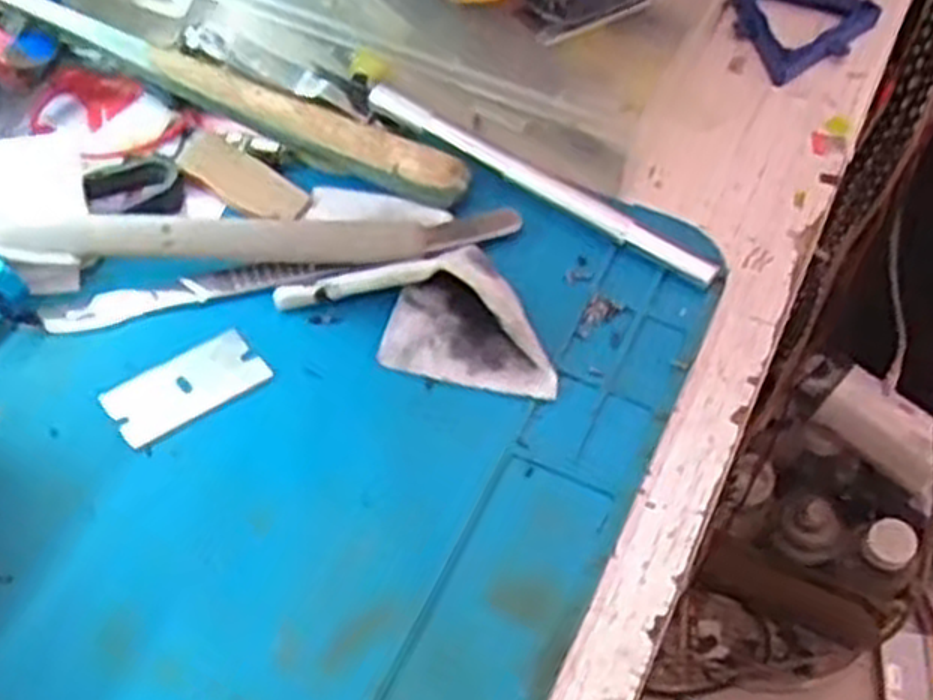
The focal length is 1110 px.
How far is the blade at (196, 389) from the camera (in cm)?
27.8
